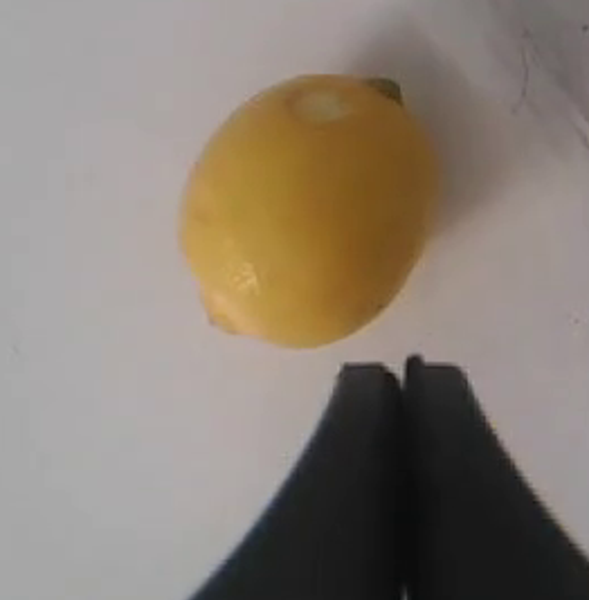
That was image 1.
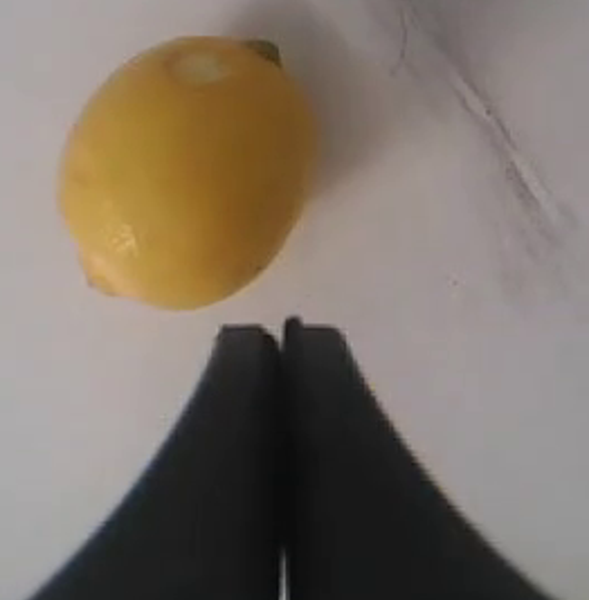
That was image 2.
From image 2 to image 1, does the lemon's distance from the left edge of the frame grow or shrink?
grow
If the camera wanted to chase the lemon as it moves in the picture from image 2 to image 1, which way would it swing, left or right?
right
